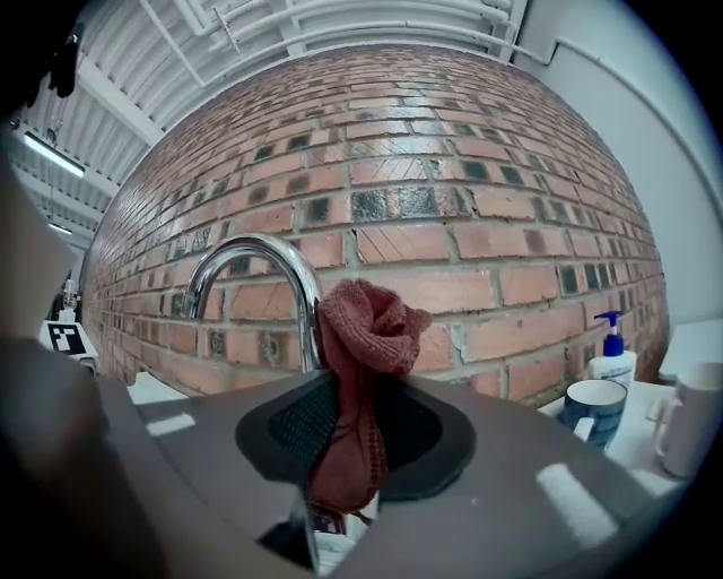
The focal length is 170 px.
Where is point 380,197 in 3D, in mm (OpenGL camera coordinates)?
(27, 122, -216)

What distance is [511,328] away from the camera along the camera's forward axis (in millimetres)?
164

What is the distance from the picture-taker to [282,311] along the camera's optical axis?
20.2 cm

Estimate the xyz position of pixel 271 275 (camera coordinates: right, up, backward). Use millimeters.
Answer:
(-119, 15, -214)

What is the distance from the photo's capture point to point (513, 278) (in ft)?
0.573

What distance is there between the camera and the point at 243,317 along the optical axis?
208 millimetres

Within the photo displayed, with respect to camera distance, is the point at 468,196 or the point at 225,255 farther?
the point at 468,196

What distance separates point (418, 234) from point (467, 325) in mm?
122

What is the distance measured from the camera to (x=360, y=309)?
0.317 feet

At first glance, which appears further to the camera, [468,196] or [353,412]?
[468,196]

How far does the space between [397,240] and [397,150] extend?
0.545 feet

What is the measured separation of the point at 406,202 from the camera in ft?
0.689

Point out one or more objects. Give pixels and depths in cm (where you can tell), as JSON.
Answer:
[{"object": "white cup", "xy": [690, 417]}, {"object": "cloth", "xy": [358, 389], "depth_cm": 9.6}, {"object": "blue mug", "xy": [594, 409]}]

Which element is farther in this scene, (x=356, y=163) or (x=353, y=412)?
(x=356, y=163)

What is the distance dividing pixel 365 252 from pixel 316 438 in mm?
182

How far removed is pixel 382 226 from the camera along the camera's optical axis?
0.681ft

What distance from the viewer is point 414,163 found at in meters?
0.222

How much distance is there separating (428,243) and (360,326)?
0.152 meters
